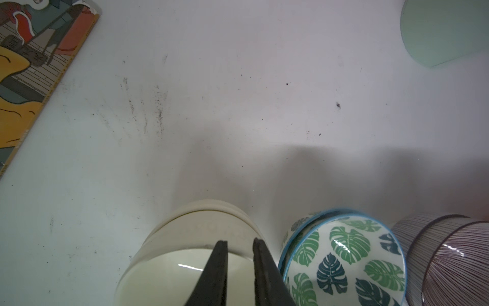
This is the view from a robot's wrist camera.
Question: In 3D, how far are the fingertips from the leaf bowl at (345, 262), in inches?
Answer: ~6.7 inches

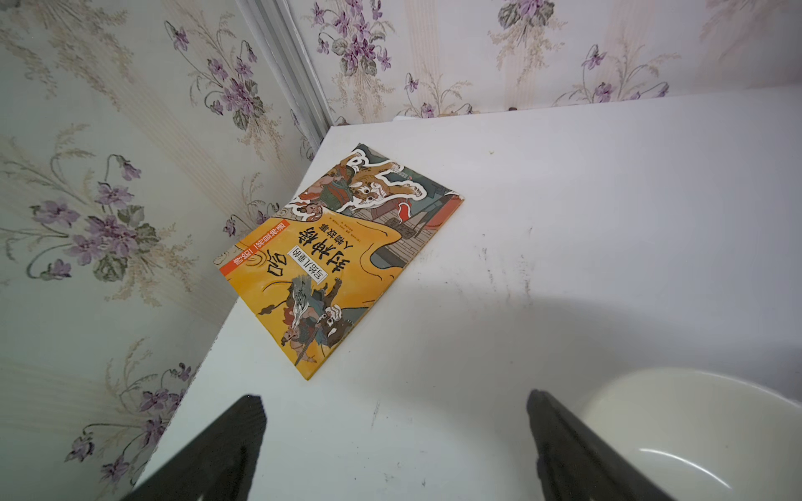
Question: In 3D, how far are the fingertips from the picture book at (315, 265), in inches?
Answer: ~8.7 inches

